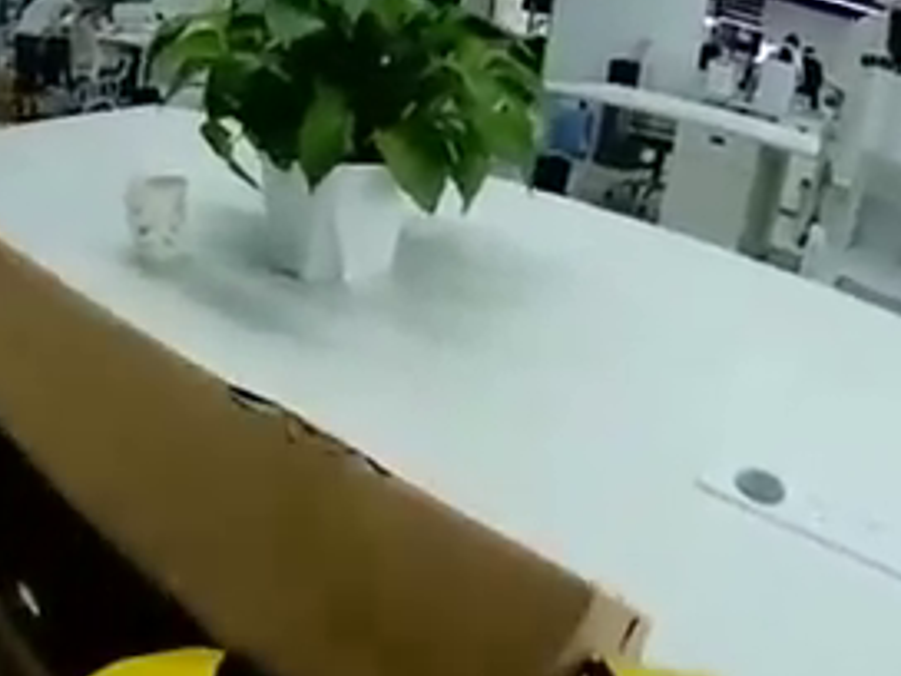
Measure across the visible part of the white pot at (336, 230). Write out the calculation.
True span ≈ 13.9 cm
Edges: (266, 223), (402, 223)
Span in the image = 402 - 266 = 136 px
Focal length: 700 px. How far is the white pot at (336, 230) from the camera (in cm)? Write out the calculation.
Distance = focal length · true span / span in the image = 700 · 13.9 / 136 = 71.5 cm
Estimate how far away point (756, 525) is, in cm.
40.8
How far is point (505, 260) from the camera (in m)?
0.817
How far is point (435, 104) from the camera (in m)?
0.616
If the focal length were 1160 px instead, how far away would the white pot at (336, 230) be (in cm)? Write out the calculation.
Distance = focal length · true span / span in the image = 1160 · 13.9 / 136 = 118.6 cm
